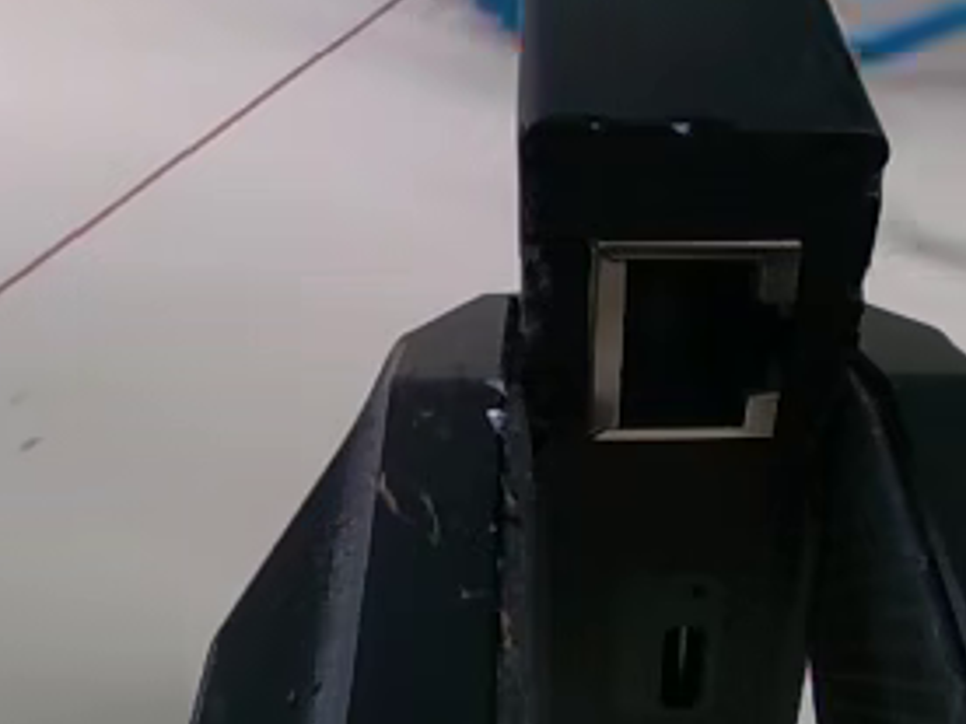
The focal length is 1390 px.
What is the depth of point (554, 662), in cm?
9.0
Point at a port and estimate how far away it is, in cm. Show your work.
Position in the image: (691, 316)
Opposite edges: (596, 342), (785, 342)
Size in the image = 785 - 596 = 189 px
Actual size ≈ 1.1 cm
Distance = focal length · actual size / size in the image = 1390 · 1.1 / 189 = 8.1 cm
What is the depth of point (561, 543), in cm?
8.6
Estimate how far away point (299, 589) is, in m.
0.067
